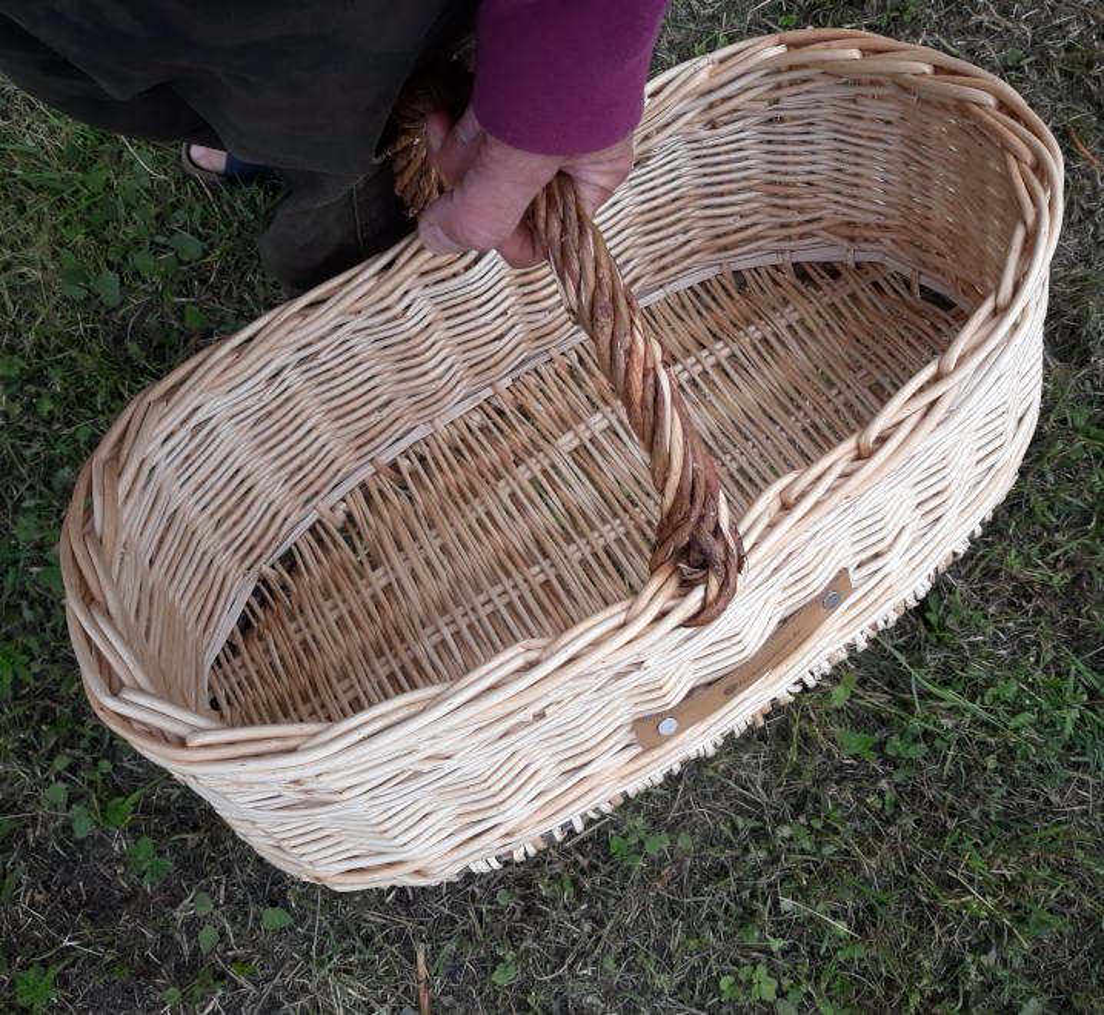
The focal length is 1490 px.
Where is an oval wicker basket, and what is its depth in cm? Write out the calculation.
Position in the image: (515, 500)
Endpoints: (139, 746), (1061, 169)
Size in the image = √((1061 - 139)² + (746 - 169)²) = 1088 px
True size ≈ 71.5 cm
Distance = focal length · true size / size in the image = 1490 · 71.5 / 1088 = 97.9 cm
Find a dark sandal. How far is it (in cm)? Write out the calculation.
Position in the image: (231, 171)
Endpoints: (180, 163), (277, 177)
Size in the image = √((277 - 180)² + (177 - 163)²) = 98 px
True size ≈ 7.7 cm
Distance = focal length · true size / size in the image = 1490 · 7.7 / 98 = 117.1 cm
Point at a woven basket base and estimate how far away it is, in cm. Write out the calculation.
Position in the image: (560, 491)
Endpoints: (216, 694), (917, 288)
Size in the image = √((917 - 216)² + (694 - 288)²) = 810 px
True size ≈ 55.8 cm
Distance = focal length · true size / size in the image = 1490 · 55.8 / 810 = 102.6 cm
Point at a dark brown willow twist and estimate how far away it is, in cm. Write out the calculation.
Position in the image: (620, 360)
Endpoints: (426, 93), (740, 568)
Size in the image = √((740 - 426)² + (568 - 93)²) = 569 px
True size ≈ 29.5 cm
Distance = focal length · true size / size in the image = 1490 · 29.5 / 569 = 77.2 cm
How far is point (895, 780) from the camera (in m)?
1.045
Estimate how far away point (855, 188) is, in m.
1.055
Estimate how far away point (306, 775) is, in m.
0.771
